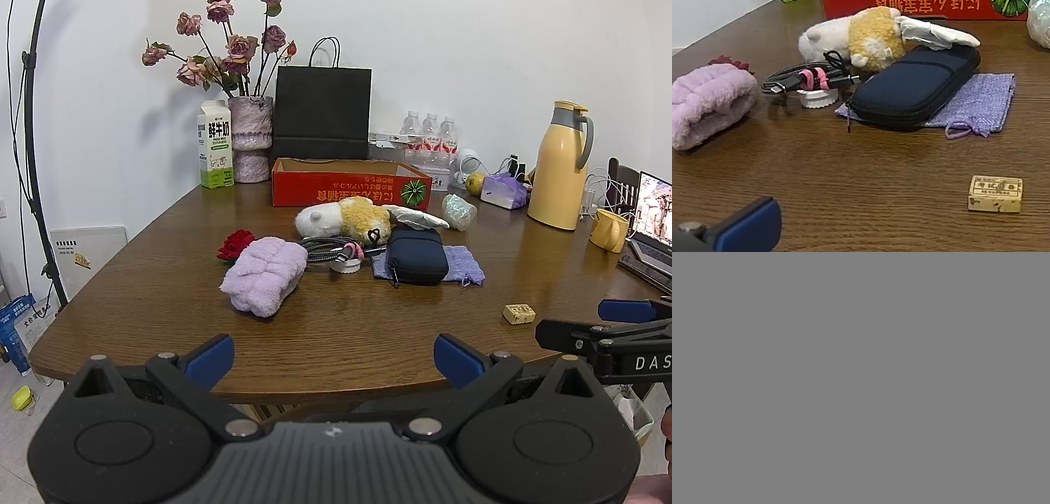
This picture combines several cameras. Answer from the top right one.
viewer distance to the small yellow box near (x=995, y=194): 234 mm.
real length of the small yellow box near (x=995, y=194): 31 mm.
